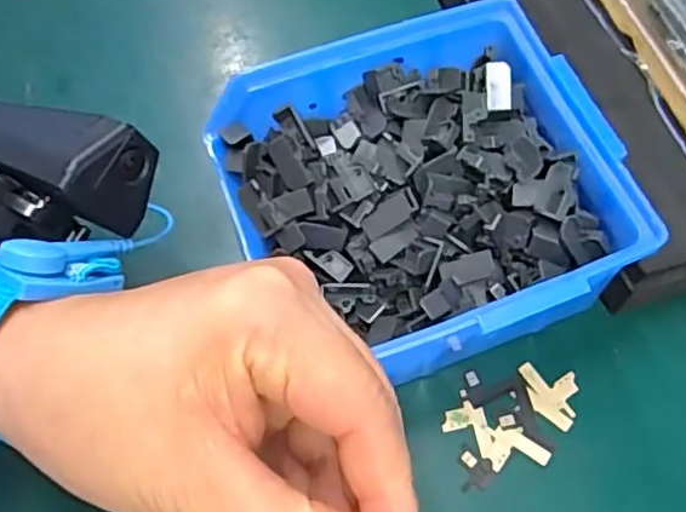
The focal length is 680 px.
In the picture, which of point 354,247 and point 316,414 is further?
point 354,247

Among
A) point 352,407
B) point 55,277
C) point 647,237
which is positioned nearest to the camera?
point 352,407

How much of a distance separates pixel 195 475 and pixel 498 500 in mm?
131

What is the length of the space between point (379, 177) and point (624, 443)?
13.8 centimetres

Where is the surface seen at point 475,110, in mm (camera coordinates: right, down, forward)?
(52, -57, 263)

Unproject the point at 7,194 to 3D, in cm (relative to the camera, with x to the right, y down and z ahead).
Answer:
(-9.4, -1.7, 20.1)

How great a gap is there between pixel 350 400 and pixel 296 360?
1.6 centimetres

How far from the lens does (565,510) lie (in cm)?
23.9

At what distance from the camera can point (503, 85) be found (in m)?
0.267

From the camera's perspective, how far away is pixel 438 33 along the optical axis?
0.269m

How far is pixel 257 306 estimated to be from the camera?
0.529 ft

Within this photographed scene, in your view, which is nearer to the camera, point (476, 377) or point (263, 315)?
point (263, 315)

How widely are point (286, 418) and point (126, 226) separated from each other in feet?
0.267

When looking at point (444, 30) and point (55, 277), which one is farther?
point (444, 30)

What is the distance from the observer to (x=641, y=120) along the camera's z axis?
0.280 m

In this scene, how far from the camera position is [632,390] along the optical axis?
0.846 feet

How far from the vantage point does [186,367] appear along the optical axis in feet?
0.523

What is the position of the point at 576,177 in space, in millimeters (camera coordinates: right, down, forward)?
(87, -29, 248)

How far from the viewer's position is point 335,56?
0.262 meters

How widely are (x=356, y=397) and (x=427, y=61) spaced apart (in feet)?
0.536

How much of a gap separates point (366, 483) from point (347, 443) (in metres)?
0.011

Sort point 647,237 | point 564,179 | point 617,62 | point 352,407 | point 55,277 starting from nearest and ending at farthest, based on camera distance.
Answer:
point 352,407, point 55,277, point 647,237, point 564,179, point 617,62

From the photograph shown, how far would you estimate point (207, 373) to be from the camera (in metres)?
0.159
